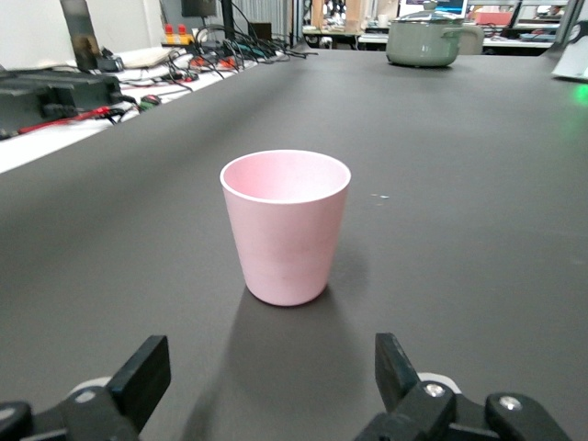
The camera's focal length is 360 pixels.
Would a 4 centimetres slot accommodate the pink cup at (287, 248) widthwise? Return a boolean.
false

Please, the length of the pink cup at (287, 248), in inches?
4.0 inches

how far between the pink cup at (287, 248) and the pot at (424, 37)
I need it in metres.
1.199 metres

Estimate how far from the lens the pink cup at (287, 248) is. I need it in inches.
7.8 inches

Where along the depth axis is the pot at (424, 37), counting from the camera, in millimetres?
1138 millimetres

